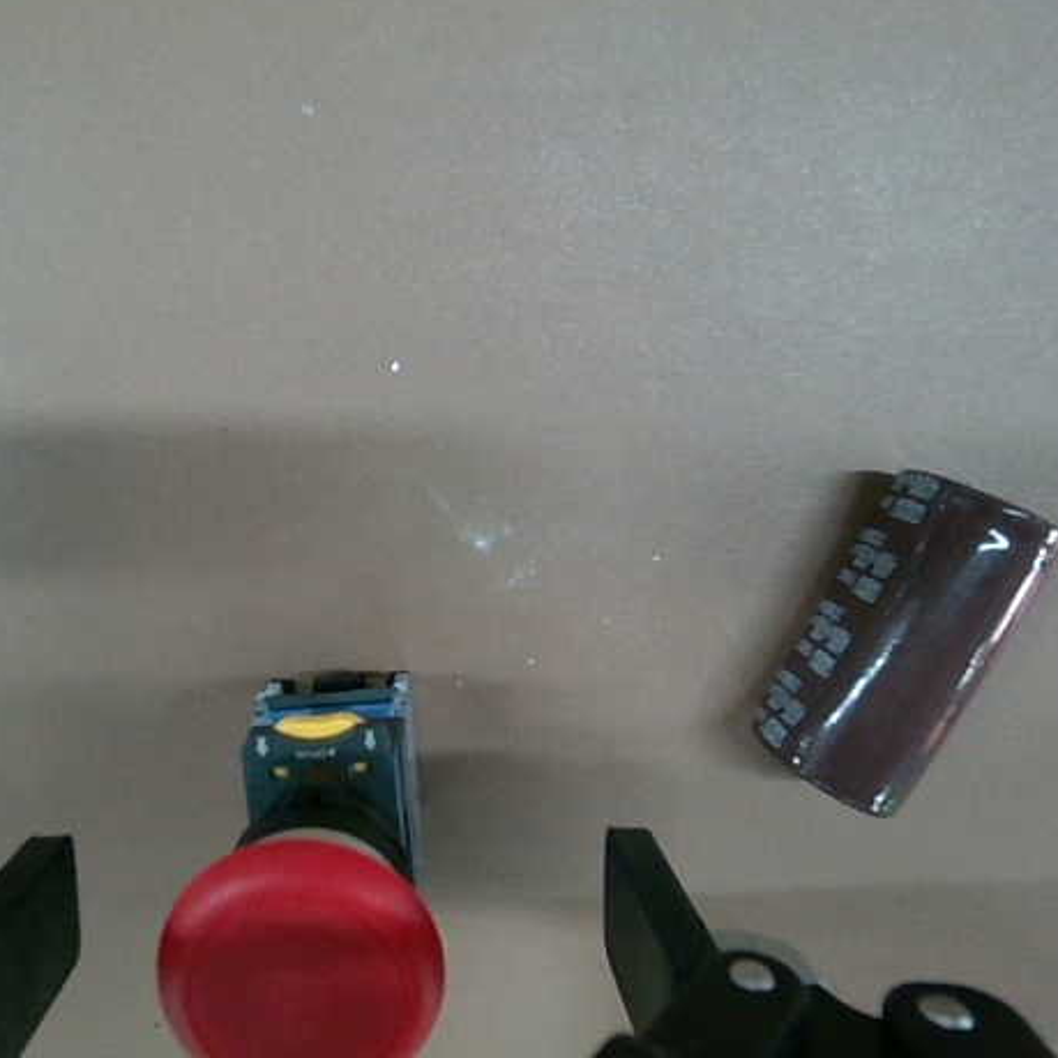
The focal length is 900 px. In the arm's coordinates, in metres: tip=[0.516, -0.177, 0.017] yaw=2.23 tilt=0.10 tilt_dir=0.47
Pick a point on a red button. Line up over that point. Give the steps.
Red button: pixel (298, 948)
Spot straight below the gripper: (345, 852)
Gap right in the image ≈ -0.001 m
Gap up in the image ≈ 0.016 m (as if seen from straight overhead; perspective puts the point's pixel below the landing spot)
Image right, in the arm's axes = (cos(yaw), sin(yaw)) = (cos(2.23), sin(2.23)) = (-0.612, 0.790)
Image up, in the arm's axes = (-sin(yaw), cos(yaw)) = (-0.790, -0.612)
Move = gap right × image right + gap up × image up = -0.001 × (-0.612, 0.790) + 0.016 × (-0.790, -0.612) = (-0.012, -0.011) m
New position = tip + move = (0.516, -0.177) + (-0.012, -0.011) = (0.504, -0.188) m
Length of the move = √((-0.012)² + (-0.011)²) = 0.016 m
Already lined up (within 0.02 m)? 0.016 < 0.02, so yes
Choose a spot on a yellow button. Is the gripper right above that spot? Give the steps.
Yellow button: pixel (330, 724)
Spot straight below the gripper: (345, 852)
Gap right in the image ≈ -0.002 m
Gap up in the image ≈ 0.029 m
Image right, in the arm's axes = (cos(yaw), sin(yaw)) = (cos(2.23), sin(2.23)) = (-0.612, 0.790)
Image up, in the arm's axes = (-sin(yaw), cos(yaw)) = (-0.790, -0.612)
Move = gap right × image right + gap up × image up = -0.002 × (-0.612, 0.790) + 0.029 × (-0.790, -0.612) = (-0.022, -0.019) m
New position = tip + move = (0.516, -0.177) + (-0.022, -0.019) = (0.494, -0.196) m
Length of the move = √((-0.022)² + (-0.019)²) = 0.029 m
Lined up (within 0.02 m)? 0.029 ≥ 0.02, so no
